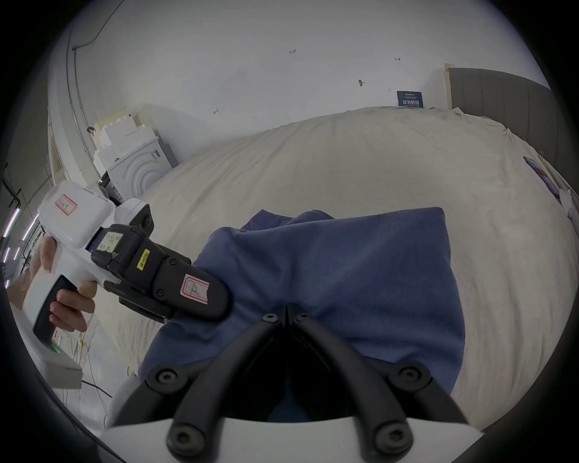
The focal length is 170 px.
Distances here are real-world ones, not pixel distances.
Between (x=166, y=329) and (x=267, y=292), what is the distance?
3.90 inches

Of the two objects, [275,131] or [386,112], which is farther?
[275,131]

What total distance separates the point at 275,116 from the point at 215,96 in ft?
1.561

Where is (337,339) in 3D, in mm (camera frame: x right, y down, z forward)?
(21, 47, 64)

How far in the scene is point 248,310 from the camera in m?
0.121

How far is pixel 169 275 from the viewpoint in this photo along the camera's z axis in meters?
0.097

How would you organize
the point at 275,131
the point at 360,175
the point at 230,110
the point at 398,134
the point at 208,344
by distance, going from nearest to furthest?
the point at 208,344
the point at 360,175
the point at 398,134
the point at 275,131
the point at 230,110

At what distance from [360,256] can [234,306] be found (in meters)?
0.104

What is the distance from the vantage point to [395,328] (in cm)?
8.7

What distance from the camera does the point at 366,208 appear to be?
0.179m

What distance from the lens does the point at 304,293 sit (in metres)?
0.118

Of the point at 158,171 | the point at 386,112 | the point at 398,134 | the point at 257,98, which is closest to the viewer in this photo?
the point at 398,134

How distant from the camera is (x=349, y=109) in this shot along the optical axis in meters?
0.830

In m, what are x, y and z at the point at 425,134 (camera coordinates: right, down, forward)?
(0.340, -0.246, 0.295)

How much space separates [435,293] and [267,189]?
10.18 inches

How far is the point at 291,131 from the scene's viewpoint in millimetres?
587

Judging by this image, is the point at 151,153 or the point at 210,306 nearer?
the point at 210,306

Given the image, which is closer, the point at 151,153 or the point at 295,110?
the point at 295,110

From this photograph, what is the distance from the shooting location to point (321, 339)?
65 mm

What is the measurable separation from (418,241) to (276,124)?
1.155 metres

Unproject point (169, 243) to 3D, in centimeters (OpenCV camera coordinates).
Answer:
(-20.9, 1.9, 25.0)

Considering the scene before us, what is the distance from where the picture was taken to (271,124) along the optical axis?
0.999 meters

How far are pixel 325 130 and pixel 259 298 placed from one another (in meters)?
0.513
